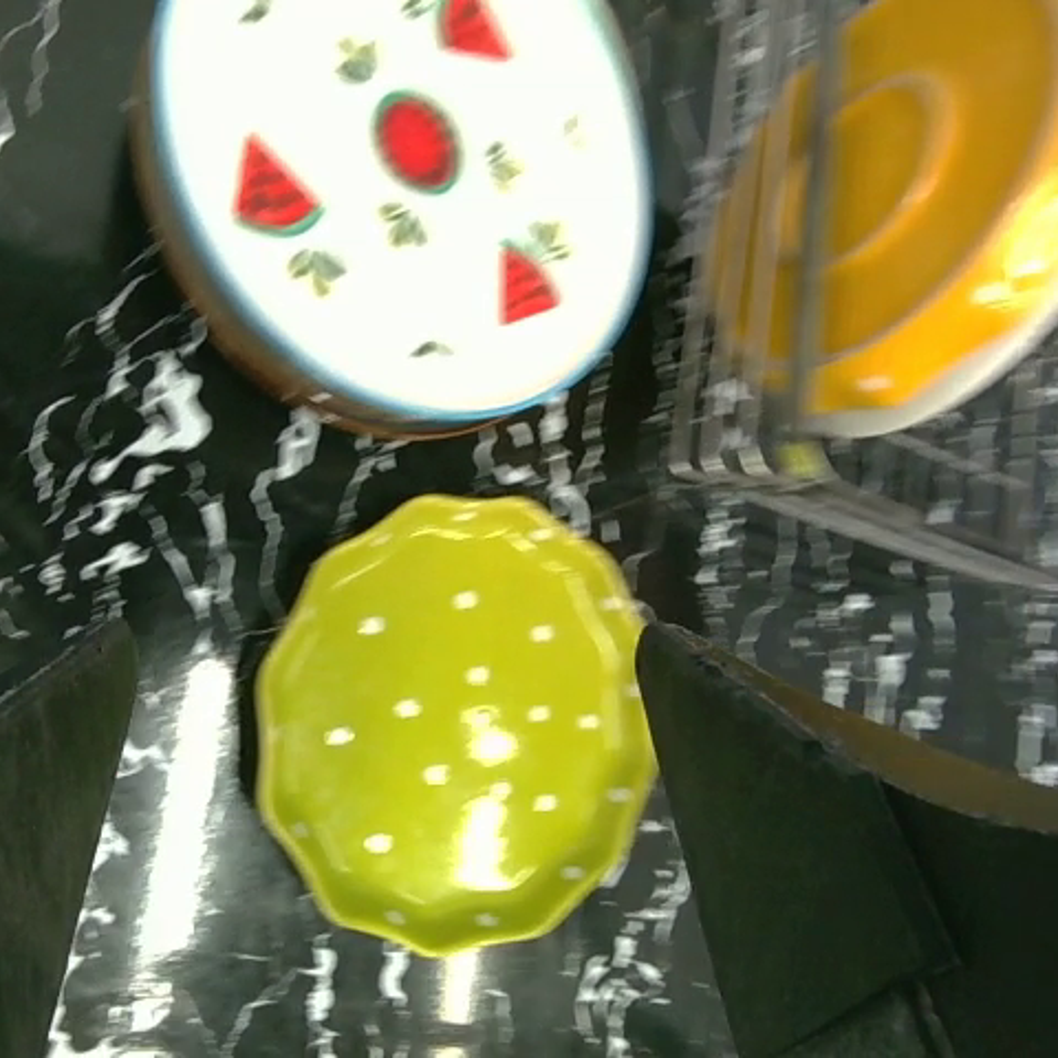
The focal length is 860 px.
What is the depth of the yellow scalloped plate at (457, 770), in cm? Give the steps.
Actual size ≈ 19.0 cm
Opposite edges: (450, 498), (459, 950)
Apparent size = √((459 - 450)² + (950 - 498)²) = 452 px
Distance from the camera = focal length × actual size / apparent size = 860 × 19.0 / 452 = 36.2 cm
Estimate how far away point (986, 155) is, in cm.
30.3
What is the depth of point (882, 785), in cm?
8.0
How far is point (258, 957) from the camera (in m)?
0.345
